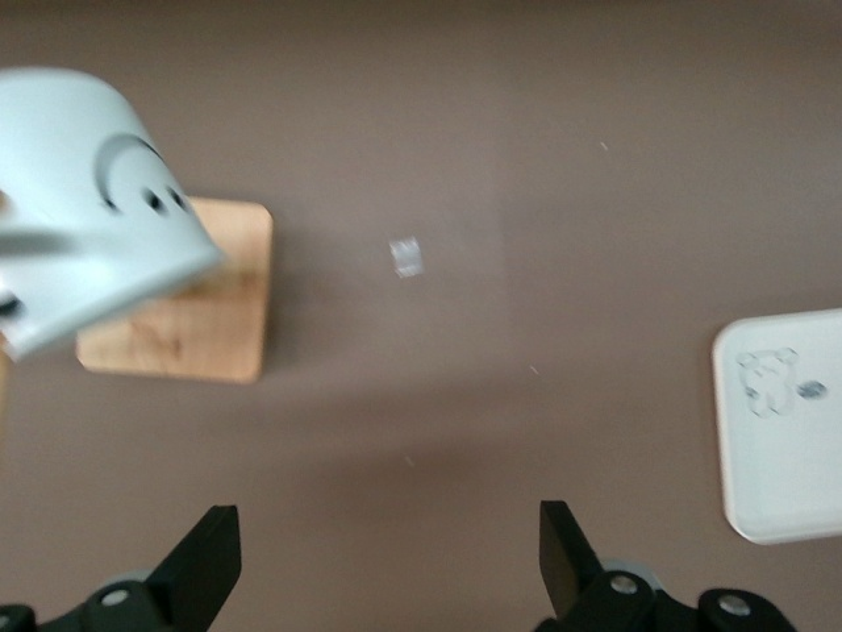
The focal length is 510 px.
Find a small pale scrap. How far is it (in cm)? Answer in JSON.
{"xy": [404, 249], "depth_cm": 48.0}
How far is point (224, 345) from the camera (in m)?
0.464
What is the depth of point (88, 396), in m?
0.465
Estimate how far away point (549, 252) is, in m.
0.488
